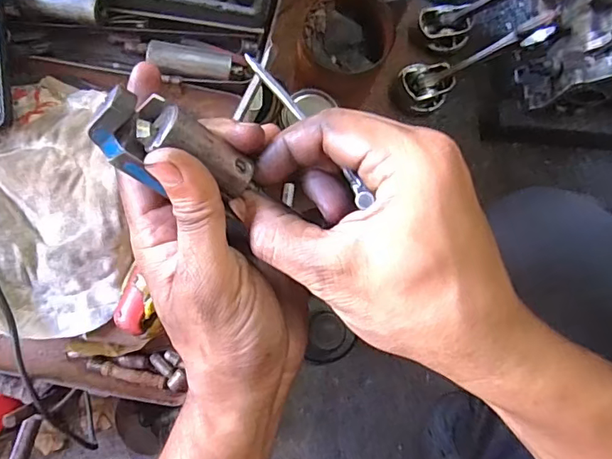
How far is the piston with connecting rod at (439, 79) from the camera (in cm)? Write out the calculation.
Opposite edges: (391, 103), (558, 20)
Real size: about 24.9 cm
Size in pixels = sqrt((558 - 391)^2 + (103 - 20)^2) = 186 px
Focal length: about 500 px
Depth = focal length * real size / size in pixels = 500 * 24.9 / 186 = 66.9 cm
